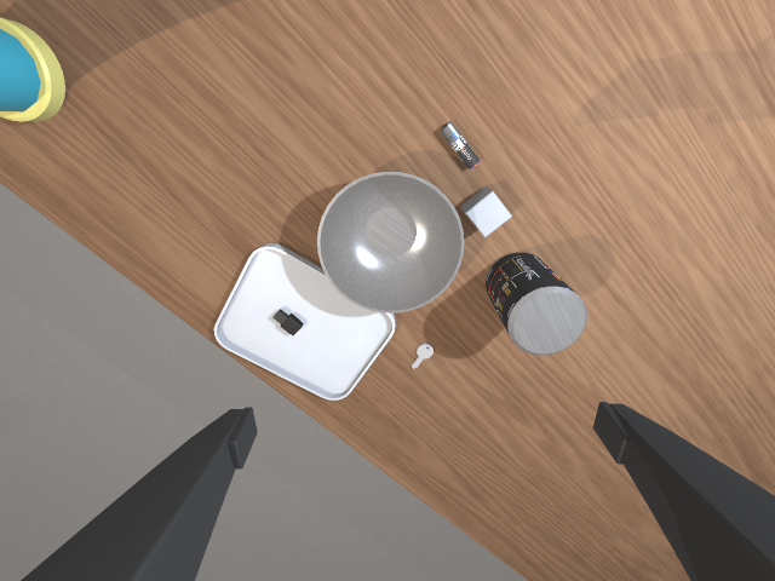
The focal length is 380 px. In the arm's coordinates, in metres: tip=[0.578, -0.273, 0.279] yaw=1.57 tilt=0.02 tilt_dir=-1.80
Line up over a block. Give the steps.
Block: at (486, 211)
Going straight down, the gripper lands at: (404, 204)
Error right in the picture ≈ 0.083 m
Error up in the picture ≈ -0.003 m
Picture right, in the arm's axes = (cos(yaw), sin(yaw)) = (cos(1.57), sin(1.57)) = (0.001, 1.000)
Picture up, in the arm's axes = (-sin(yaw), cos(yaw)) = (-1.000, 0.001)
Move = error right · picture right + error up · picture up = 0.083 · (0.001, 1.000) + (-0.003) · (-1.000, 0.001) = (0.003, 0.083) m
Target = tip + move = (0.578, -0.273) + (0.003, 0.083) = (0.581, -0.190) m
Distance to move = √(0.003² + 0.083²) = 0.083 m
Lined up already (within 0.02 m)? 0.083 ≥ 0.02, so no
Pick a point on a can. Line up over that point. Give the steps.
Can: at (535, 304)
Going straight down, the gripper lands at: (404, 204)
Error right in the picture ≈ 0.119 m
Error up in the picture ≈ -0.073 m
Picture right, in the arm's axes = (cos(yaw), sin(yaw)) = (cos(1.57), sin(1.57)) = (0.001, 1.000)
Picture up, in the arm's axes = (-sin(yaw), cos(yaw)) = (-1.000, 0.001)
Move = error right · picture right + error up · picture up = 0.119 · (0.001, 1.000) + (-0.073) · (-1.000, 0.001) = (0.073, 0.119) m
Target = tip + move = (0.578, -0.273) + (0.073, 0.119) = (0.651, -0.154) m
Distance to move = √(0.073² + 0.119²) = 0.140 m
Lined up already (within 0.02 m)? 0.140 ≥ 0.02, so no
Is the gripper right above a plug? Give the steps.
Plug: at (288, 322)
Going straight down, the gripper lands at: (404, 204)
Error right in the picture ≈ -0.144 m
Error up in the picture ≈ -0.142 m
Picture right, in the arm's axes = (cos(yaw), sin(yaw)) = (cos(1.57), sin(1.57)) = (0.001, 1.000)
Picture up, in the arm's axes = (-sin(yaw), cos(yaw)) = (-1.000, 0.001)
Move = error right · picture right + error up · picture up = -0.144 · (0.001, 1.000) + (-0.142) · (-1.000, 0.001) = (0.142, -0.144) m
Target = tip + move = (0.578, -0.273) + (0.142, -0.144) = (0.720, -0.417) m
Distance to move = √(0.142² + (-0.144)²) = 0.202 m
Lined up (within 0.02 m)? 0.202 ≥ 0.02, so no
